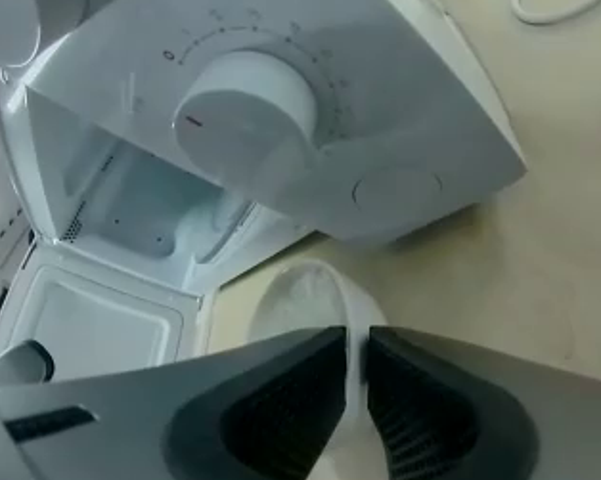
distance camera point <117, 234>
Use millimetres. Looks like 385 mm.
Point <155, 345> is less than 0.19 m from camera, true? no
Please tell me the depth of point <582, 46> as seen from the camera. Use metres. Approximately 0.086 m.
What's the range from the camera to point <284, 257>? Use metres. It's 0.290 m away.
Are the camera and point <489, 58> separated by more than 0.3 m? no
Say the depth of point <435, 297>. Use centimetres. Estimated at 13.8 cm.
